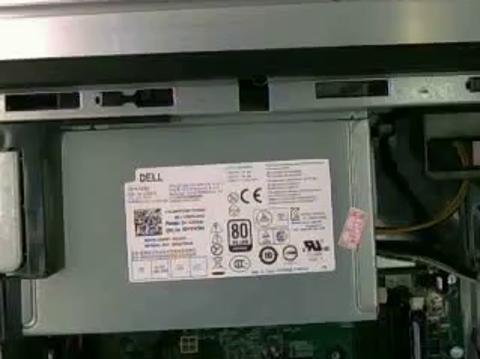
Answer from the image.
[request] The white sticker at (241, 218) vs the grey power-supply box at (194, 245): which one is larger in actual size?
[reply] the grey power-supply box
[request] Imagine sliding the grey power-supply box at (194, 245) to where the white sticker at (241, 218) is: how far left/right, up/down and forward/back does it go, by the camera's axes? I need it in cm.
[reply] 1.7 cm to the right, 1.0 cm up, 0.1 cm forward
